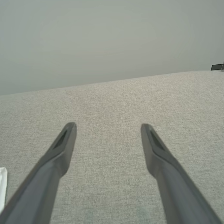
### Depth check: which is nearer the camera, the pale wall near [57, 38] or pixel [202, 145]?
Pixel [202, 145].

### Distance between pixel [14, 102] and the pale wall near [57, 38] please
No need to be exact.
11 in.

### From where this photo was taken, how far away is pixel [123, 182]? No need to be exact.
7 in.

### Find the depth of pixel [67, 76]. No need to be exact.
23 in.

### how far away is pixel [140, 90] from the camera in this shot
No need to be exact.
13 in.

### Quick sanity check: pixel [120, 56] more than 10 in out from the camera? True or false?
True.

